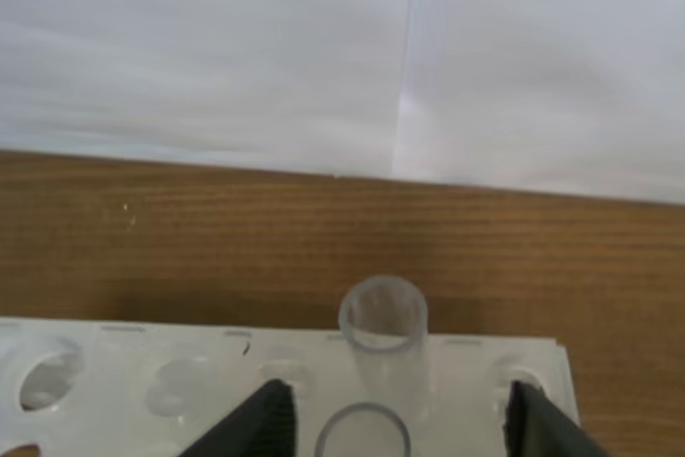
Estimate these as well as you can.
The approach depth from the fingertips to the rack at (111, 389) is about 1.7 cm.
In the left-right direction, the rack at (111, 389) is displaced from the claw by 7.5 cm left.
